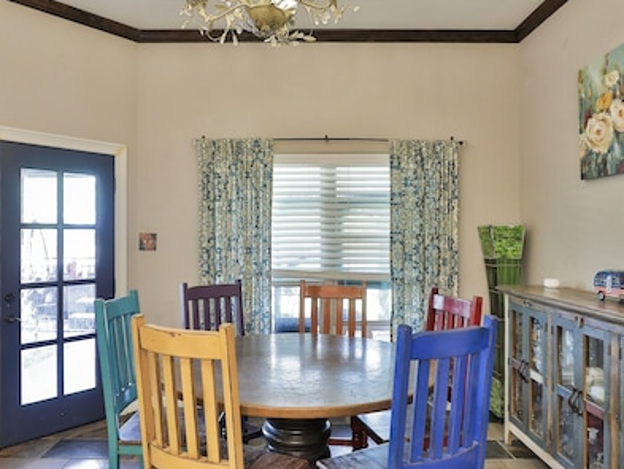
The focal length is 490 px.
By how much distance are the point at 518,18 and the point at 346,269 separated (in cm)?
238

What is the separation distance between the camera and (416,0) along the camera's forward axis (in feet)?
11.5

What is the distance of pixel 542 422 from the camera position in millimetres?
2879

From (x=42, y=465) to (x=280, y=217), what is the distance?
235 centimetres

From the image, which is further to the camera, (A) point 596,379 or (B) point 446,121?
(B) point 446,121

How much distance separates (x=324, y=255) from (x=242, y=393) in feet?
7.14

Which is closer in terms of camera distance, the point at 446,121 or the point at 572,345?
the point at 572,345

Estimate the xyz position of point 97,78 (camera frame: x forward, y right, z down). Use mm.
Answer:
(3755, -1667, -1210)

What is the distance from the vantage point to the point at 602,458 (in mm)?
2376

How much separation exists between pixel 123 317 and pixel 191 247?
5.35ft

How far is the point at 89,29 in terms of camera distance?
12.2 ft

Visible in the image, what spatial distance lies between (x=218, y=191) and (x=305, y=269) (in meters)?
0.96

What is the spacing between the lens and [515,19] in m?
3.87

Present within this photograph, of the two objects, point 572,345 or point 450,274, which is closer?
point 572,345

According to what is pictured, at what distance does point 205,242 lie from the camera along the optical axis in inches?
156

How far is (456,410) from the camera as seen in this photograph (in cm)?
181

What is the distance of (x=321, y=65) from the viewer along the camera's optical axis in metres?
4.06

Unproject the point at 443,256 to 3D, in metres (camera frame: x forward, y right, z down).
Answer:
(3.98, 1.05, 0.17)

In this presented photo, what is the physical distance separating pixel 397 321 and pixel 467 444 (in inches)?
82.1

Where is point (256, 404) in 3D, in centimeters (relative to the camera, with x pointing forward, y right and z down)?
(186, -21, 64)

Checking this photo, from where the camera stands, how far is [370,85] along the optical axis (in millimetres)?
4073
